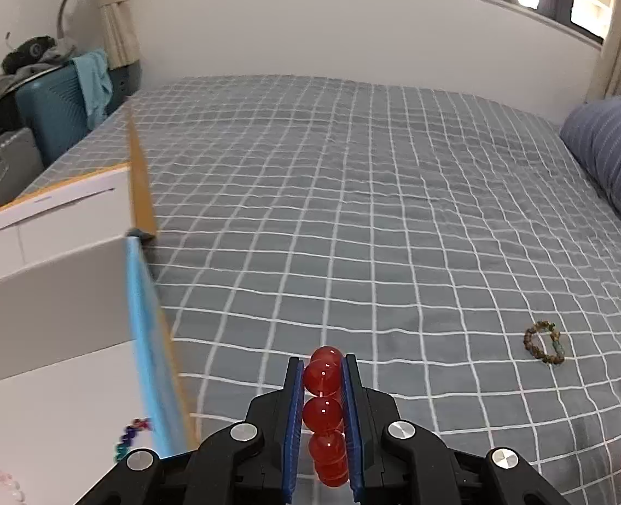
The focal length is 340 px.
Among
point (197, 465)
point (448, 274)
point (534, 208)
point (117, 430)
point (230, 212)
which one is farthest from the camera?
point (534, 208)

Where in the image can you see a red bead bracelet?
(324, 414)

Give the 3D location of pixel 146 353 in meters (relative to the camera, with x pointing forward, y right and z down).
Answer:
(0.160, -0.089, 0.052)

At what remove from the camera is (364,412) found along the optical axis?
80mm

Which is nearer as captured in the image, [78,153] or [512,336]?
[512,336]

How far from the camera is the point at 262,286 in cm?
35.9

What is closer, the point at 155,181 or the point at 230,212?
the point at 230,212

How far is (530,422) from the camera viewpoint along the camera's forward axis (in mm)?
226

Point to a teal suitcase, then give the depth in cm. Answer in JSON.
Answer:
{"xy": [61, 110], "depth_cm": 70.1}

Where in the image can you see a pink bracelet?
[1,499]

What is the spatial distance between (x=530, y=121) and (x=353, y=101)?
58.6 centimetres

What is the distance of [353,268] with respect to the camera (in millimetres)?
390

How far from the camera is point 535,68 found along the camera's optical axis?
823 millimetres

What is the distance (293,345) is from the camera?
29.8 cm

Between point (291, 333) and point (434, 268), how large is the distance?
0.199 m

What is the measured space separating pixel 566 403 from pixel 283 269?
1.130 ft

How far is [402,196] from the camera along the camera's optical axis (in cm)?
53.9

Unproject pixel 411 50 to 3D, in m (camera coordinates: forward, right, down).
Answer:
(0.896, 0.310, -0.651)

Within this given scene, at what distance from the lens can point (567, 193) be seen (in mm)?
621

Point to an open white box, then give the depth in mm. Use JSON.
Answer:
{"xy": [44, 362], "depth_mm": 251}

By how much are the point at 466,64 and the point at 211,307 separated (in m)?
1.060

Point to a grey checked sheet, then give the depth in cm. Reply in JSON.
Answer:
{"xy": [378, 203], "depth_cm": 51.6}
